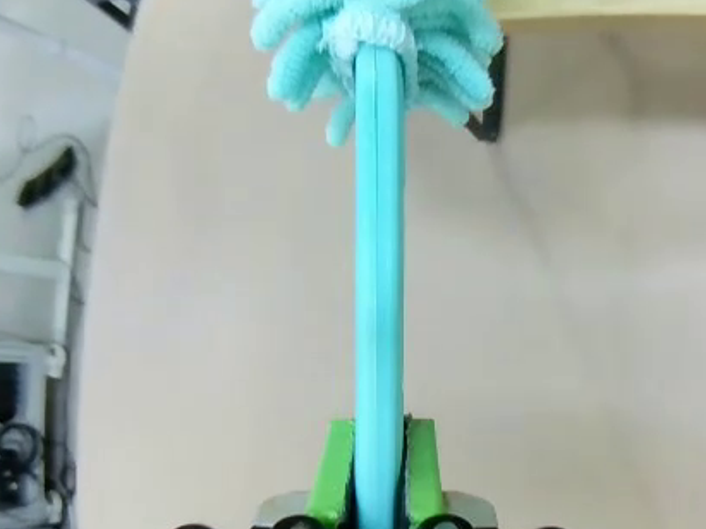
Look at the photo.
range delta the spot at pixel (31, 38) minus the spot at pixel (284, 248) - 89.6 cm.
closest to lens, the spot at pixel (566, 23) or the spot at pixel (629, 69) - The spot at pixel (566, 23).
depth at the spot at pixel (450, 402) - 39.4 cm.
